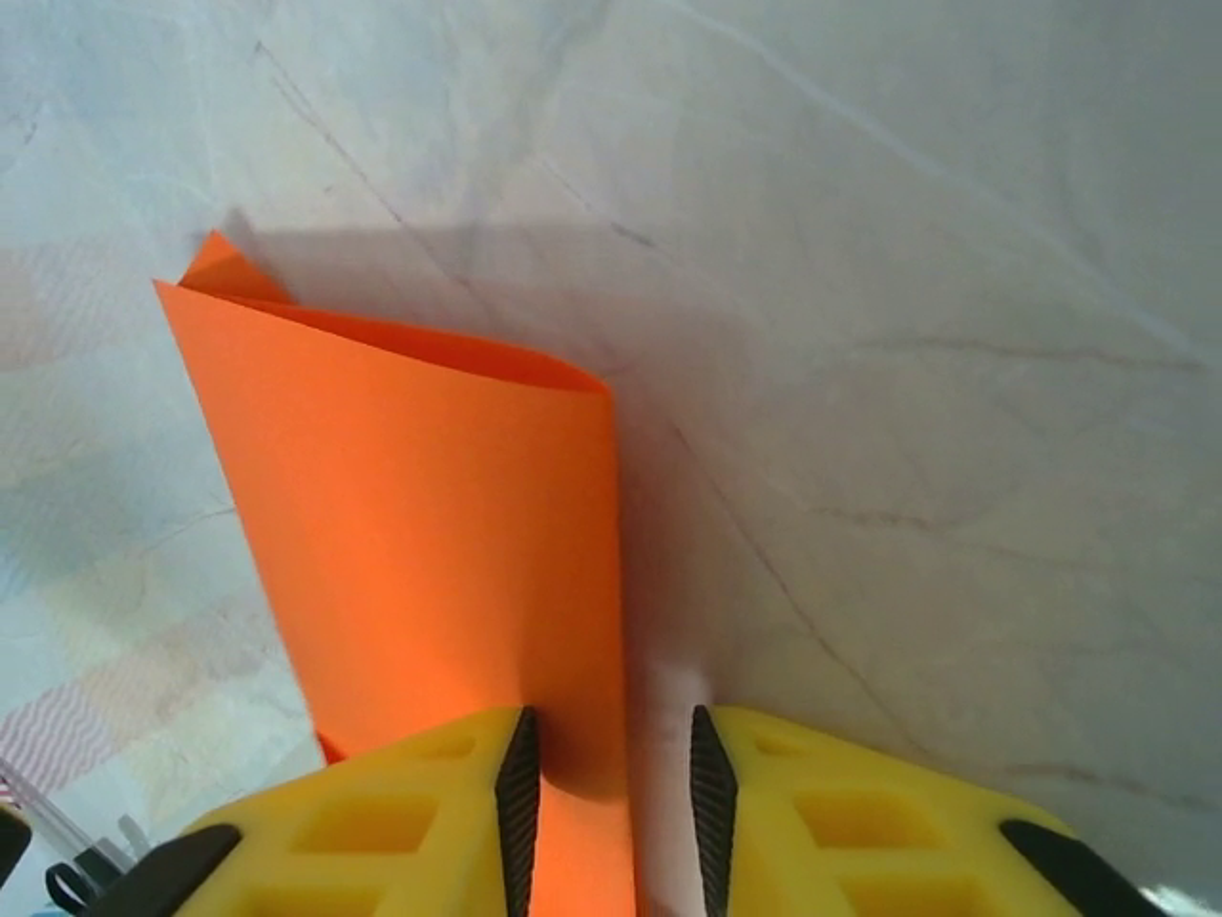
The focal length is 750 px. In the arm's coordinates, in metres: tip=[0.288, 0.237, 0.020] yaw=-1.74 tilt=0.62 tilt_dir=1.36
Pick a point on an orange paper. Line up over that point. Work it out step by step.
Orange paper: at (422, 476)
Spot straight below the gripper: (625, 732)
Error right in the picture ≈ -0.032 m
Error up in the picture ≈ 0.027 m
Picture right, in the arm's axes = (cos(yaw), sin(yaw)) = (cos(-1.74), sin(-1.74)) = (-0.168, -0.986)
Picture up, in the arm's axes = (-sin(yaw), cos(yaw)) = (0.986, -0.168)
Move = error right × picture right + error up × picture up = -0.032 × (-0.168, -0.986) + 0.027 × (0.986, -0.168) = (0.032, 0.027) m
New position = tip + move = (0.288, 0.237) + (0.032, 0.027) = (0.320, 0.264) m
Distance to move = √(0.032² + 0.027²) = 0.042 m
Already lined up (within 0.02 m)? 0.042 ≥ 0.02, so no
